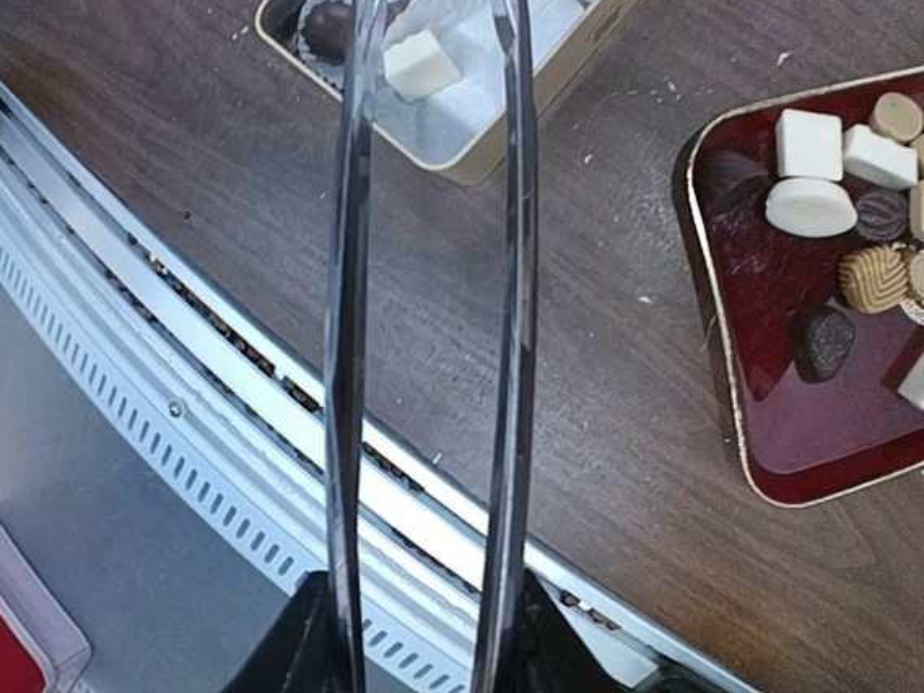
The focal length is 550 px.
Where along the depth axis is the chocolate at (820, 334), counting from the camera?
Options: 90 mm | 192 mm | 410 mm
192 mm
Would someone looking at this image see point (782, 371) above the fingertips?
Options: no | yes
yes
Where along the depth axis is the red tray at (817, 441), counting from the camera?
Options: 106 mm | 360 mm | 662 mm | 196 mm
196 mm
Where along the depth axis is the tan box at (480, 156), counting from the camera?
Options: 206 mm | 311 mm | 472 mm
206 mm
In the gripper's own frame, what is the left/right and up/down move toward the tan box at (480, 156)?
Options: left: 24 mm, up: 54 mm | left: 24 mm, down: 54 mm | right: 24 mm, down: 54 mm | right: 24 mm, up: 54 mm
right: 24 mm, up: 54 mm
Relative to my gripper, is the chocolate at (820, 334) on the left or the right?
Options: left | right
right
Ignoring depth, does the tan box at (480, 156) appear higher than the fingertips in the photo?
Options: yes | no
yes
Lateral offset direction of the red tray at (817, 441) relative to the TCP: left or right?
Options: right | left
right
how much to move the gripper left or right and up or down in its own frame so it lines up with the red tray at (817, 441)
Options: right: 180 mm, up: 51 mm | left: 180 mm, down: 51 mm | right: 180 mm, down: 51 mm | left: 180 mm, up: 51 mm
right: 180 mm, down: 51 mm
